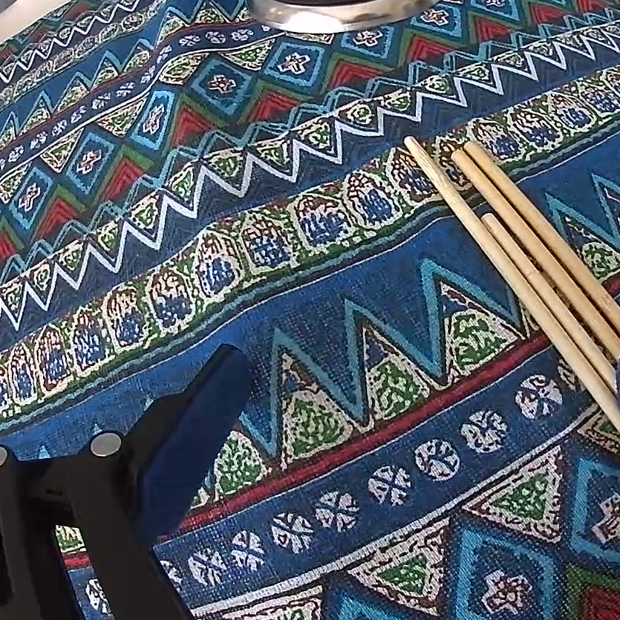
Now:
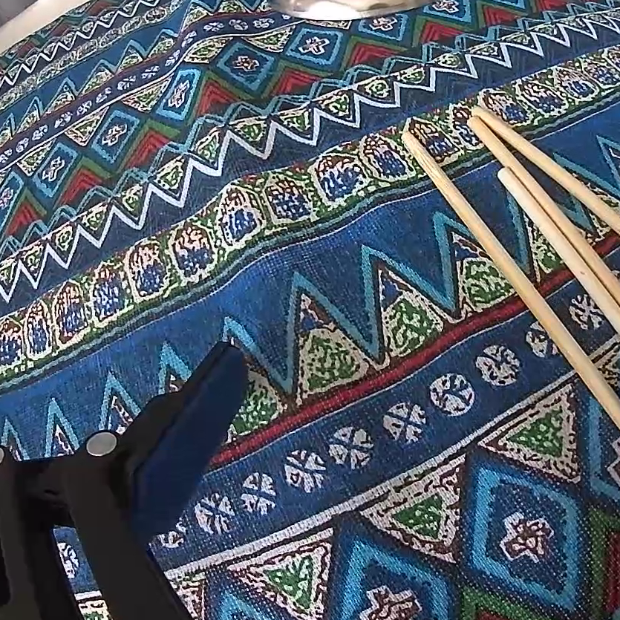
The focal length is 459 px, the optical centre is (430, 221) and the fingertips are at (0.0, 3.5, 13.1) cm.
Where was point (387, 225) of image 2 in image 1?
[373, 281]
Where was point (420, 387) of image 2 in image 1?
[405, 452]
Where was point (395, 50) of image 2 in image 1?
[379, 69]
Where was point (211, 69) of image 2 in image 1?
[186, 91]
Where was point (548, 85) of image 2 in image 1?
[542, 114]
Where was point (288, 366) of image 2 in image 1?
[271, 428]
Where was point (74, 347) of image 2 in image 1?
[59, 395]
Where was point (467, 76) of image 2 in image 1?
[455, 105]
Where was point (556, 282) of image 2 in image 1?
[546, 338]
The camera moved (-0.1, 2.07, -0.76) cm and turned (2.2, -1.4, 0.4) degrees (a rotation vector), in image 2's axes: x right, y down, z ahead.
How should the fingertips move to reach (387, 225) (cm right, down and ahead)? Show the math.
Match in image 1: (373, 281)
Lens distortion: small
Corrected for the turn = (373, 281) rotated by (-2.2, 1.4, -0.4) degrees = (385, 299)
Shift in y = 299 - 225 = 74 px
Pixels from centre = 299 - 221 = 78 px
Depth = (focal length × move down - pixels from centre × move ahead) / shift = (459 × 2.07 - 78 × (-0.76)) / 74 = (950.13 - (-59.28)) / 74 = 1009.41 / 74 = 13.6 cm
Right of the camera = (x - centre x) × depth / focal length = (387 - 430) × 13.6 / 459 = -1.3 cm
Down from the camera = (y - centre y) × depth / focal length = (225 - 221) × 13.6 / 459 = 0.1 cm
From the fingertips = (right, down, depth) - fingertips = (-1.3, 0.1, 13.6) - (0.0, 3.5, 13.1) = (-1.3, -3.4, 0.5) cm
Would the fingertips close on that exact spot? no
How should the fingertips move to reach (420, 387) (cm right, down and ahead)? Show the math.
Match in image 1: (405, 452)
Lens distortion: too large to triangulate
Depth ≈ 11.2 cm
Right of the camera ≈ -0.2 cm
Down from the camera ≈ 4.3 cm
From the fingertips = (right, down, depth) - fingertips = (-0.2, 4.3, 11.2) - (0.0, 3.5, 13.1) = (-0.2, 0.8, -1.9) cm
Would the fingertips close on that exact spot? yes
